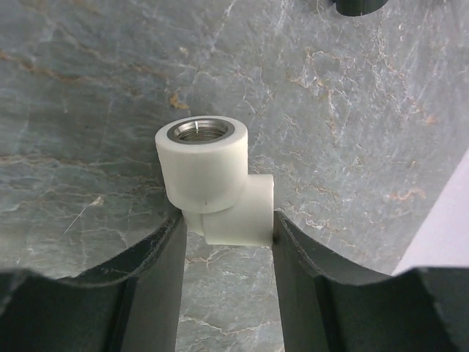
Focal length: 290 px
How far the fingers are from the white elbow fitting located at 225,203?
0.027 m.

